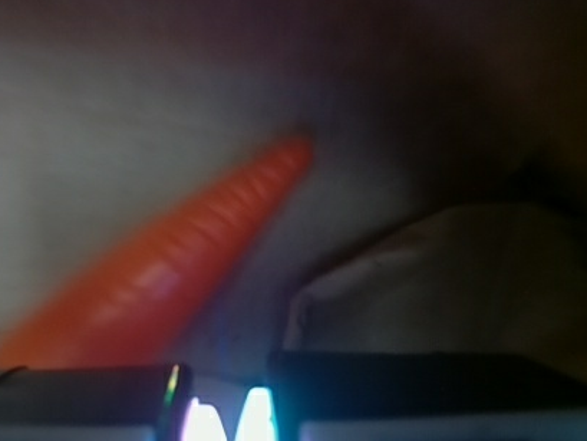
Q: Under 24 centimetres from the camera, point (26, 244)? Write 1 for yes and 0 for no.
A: 1
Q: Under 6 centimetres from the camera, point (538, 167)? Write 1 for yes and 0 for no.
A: 0
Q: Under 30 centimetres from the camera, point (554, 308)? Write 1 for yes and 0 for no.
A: 1
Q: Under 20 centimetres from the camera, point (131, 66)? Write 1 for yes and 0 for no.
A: 1
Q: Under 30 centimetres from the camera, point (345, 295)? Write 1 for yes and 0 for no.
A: 1
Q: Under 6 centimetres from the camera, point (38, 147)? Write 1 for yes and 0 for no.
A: 0
